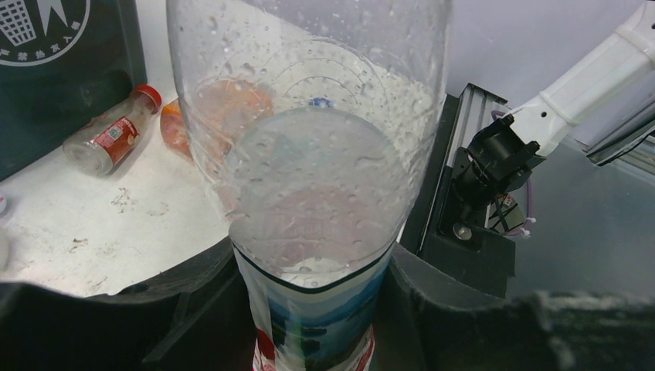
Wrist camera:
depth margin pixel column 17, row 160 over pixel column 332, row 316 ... 31.7 cm.
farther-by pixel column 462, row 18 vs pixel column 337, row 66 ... 56.2 cm.
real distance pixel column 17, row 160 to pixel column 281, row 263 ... 48.8 cm.
